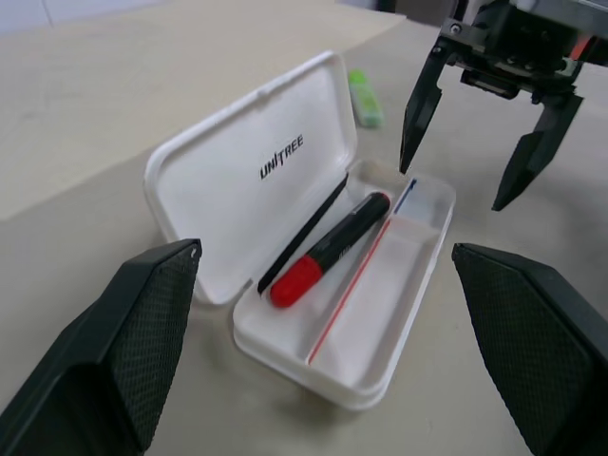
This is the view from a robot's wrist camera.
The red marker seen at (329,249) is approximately 1.4cm in width.
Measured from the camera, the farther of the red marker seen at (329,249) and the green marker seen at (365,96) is the green marker.
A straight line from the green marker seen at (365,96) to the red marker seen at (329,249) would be 22.7cm long.
